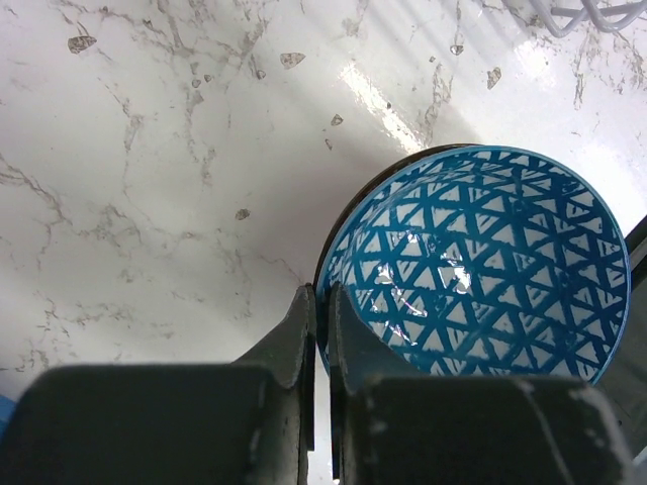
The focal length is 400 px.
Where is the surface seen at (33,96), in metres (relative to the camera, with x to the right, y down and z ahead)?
(-0.119, -0.059, 0.158)

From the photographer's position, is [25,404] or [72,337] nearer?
[25,404]

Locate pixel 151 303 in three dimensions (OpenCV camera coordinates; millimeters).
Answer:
(-85, 29, 189)

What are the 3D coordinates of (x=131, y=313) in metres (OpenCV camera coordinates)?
(-0.094, 0.033, 0.188)

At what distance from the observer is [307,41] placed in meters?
0.177

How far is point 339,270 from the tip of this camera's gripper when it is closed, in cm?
1.5

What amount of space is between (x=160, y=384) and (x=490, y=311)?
0.599 feet

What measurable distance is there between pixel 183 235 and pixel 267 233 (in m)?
0.039

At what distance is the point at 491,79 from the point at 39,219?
8.79 inches

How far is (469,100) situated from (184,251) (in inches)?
6.31

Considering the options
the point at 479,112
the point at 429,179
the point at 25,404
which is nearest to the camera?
the point at 25,404

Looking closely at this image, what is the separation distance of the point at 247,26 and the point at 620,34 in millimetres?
199

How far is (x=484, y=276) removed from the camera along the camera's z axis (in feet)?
0.626

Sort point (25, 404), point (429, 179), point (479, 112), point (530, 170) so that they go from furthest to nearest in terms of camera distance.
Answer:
point (479, 112) → point (429, 179) → point (530, 170) → point (25, 404)

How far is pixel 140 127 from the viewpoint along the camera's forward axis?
0.170m

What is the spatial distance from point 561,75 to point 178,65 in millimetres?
194

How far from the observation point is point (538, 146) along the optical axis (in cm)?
21.8

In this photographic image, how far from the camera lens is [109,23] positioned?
158 mm

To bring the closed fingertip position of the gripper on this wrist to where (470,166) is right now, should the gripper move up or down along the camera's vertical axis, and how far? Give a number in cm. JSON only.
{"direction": "up", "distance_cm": 5.1}

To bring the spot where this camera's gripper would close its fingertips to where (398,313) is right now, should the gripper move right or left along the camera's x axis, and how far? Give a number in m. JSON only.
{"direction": "right", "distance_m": 0.035}

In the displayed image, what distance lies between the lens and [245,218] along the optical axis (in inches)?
7.46

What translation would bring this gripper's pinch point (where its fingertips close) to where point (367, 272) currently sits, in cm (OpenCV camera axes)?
(2.0, -0.5, 3.7)

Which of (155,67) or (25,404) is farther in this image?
(155,67)

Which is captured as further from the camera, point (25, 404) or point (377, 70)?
point (377, 70)

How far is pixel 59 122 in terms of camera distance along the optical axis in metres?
0.162

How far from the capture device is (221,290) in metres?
0.195

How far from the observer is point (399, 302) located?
0.192 meters
